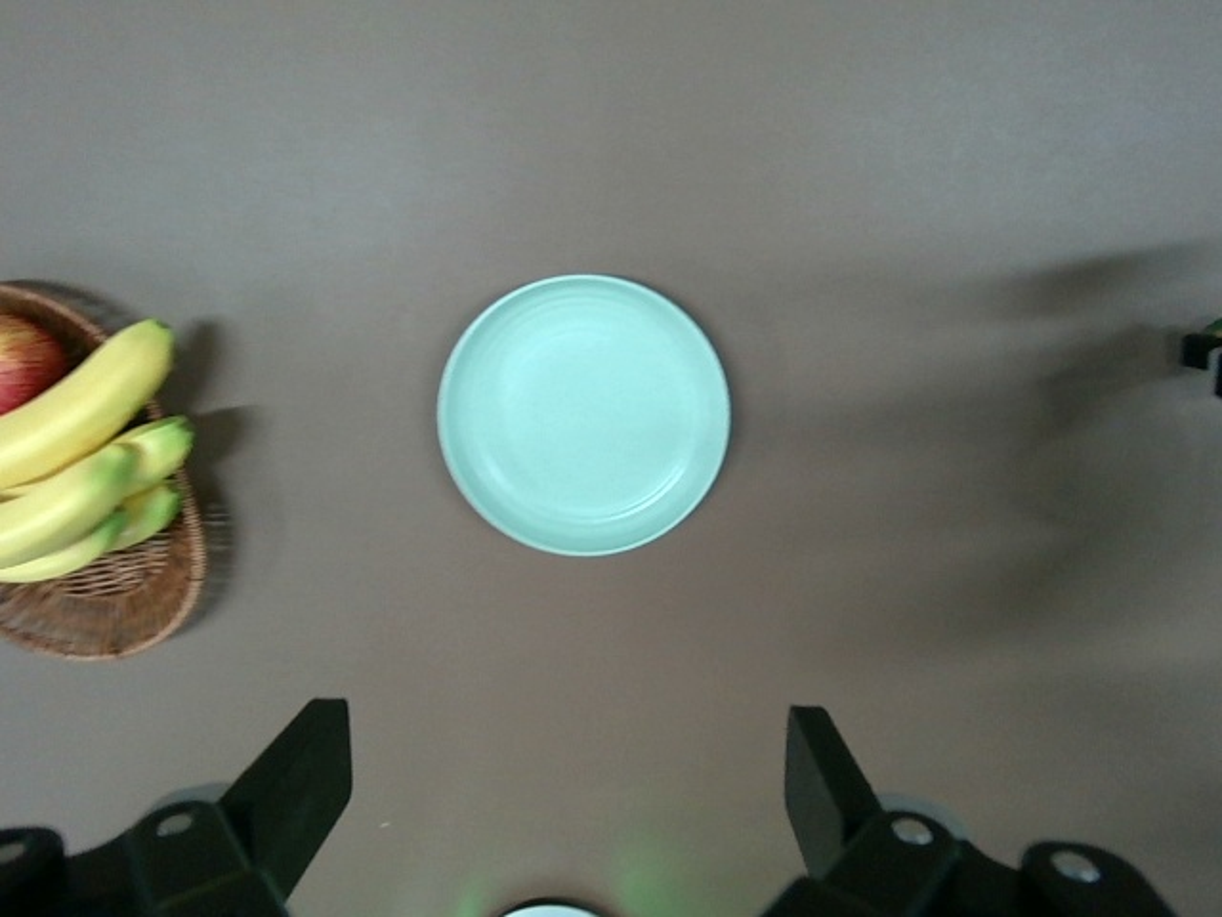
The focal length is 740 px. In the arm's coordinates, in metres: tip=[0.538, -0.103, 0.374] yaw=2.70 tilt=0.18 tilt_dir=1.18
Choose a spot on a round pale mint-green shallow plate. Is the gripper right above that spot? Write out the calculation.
Round pale mint-green shallow plate: pixel (583, 402)
Spot straight below the gripper: (596, 411)
Error right in the picture ≈ -0.009 m
Error up in the picture ≈ 0.007 m
Picture right, in the arm's axes = (cos(yaw), sin(yaw)) = (cos(2.70), sin(2.70)) = (-0.904, 0.427)
Picture up, in the arm's axes = (-sin(yaw), cos(yaw)) = (-0.427, -0.904)
Move = error right * picture right + error up * picture up = -0.009 * (-0.904, 0.427) + 0.007 * (-0.427, -0.904) = (0.005, -0.010) m
New position = tip + move = (0.538, -0.103) + (0.005, -0.010) = (0.543, -0.113) m
Distance to move = sqrt(0.005^2 + (-0.010)^2) = 0.011 m
Lined up (within 0.02 m)? 0.011 < 0.02, so yes
